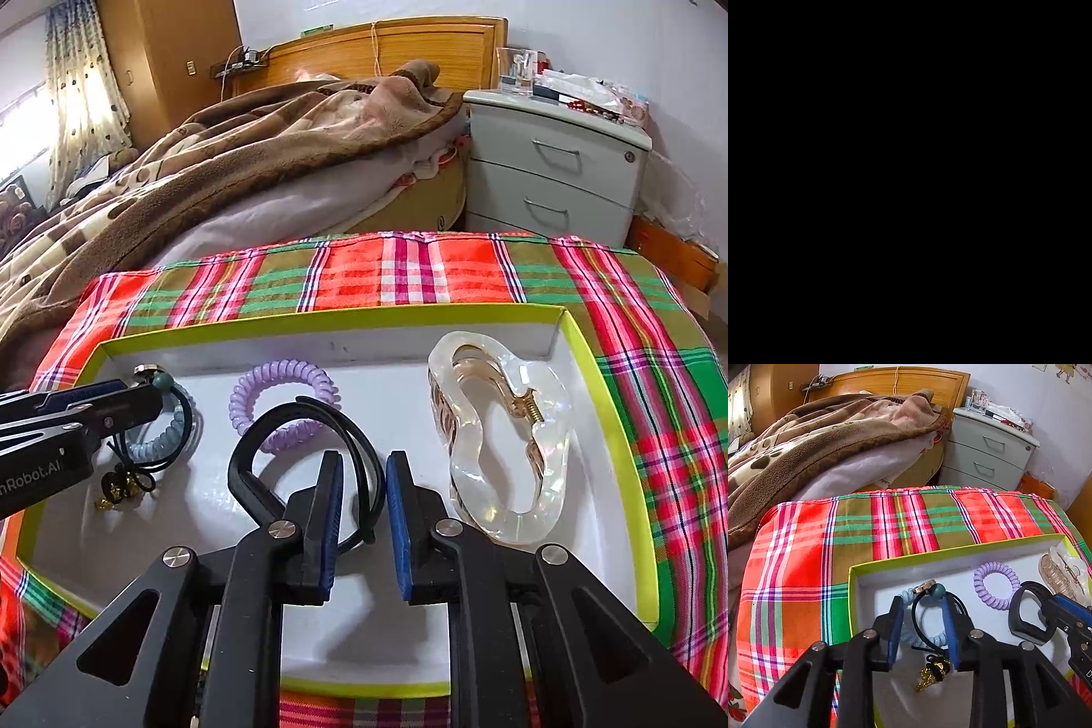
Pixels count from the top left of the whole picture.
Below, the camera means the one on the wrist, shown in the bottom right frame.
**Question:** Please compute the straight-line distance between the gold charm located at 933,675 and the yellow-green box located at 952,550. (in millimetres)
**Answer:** Roughly 99 mm.

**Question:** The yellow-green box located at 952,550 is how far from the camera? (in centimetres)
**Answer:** Roughly 14.1 cm.

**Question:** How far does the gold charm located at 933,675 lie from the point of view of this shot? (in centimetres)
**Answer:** Roughly 9.3 cm.

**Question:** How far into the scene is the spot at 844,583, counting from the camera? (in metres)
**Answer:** Roughly 0.145 m.

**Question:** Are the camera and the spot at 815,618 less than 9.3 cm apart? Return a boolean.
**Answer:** False

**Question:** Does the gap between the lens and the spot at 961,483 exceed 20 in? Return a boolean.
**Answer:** True

